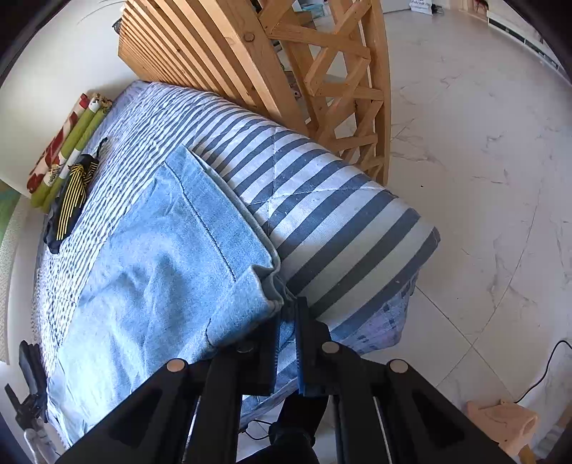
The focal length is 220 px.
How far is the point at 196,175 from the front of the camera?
17.2 cm

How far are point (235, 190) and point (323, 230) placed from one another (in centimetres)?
7.5

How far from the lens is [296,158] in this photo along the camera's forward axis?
151mm

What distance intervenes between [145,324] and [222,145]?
0.567 ft

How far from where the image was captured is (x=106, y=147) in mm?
389

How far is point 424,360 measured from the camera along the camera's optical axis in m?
0.42

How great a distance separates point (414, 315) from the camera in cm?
46.3

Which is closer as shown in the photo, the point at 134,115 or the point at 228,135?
the point at 228,135

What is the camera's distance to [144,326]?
0.15 m

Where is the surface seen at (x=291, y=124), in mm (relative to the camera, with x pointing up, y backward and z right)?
(144, -230, 7)

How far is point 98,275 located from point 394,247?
0.30 m

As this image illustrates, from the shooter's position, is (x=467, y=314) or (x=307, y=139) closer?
(x=307, y=139)

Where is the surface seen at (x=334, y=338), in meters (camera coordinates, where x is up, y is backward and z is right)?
(-0.049, -0.112, 0.027)

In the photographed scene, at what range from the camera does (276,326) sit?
0.327 feet

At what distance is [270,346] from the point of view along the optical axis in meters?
0.09

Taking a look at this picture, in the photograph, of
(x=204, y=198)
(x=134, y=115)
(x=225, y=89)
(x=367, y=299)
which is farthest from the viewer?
(x=134, y=115)

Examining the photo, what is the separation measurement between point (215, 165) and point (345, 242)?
133 mm
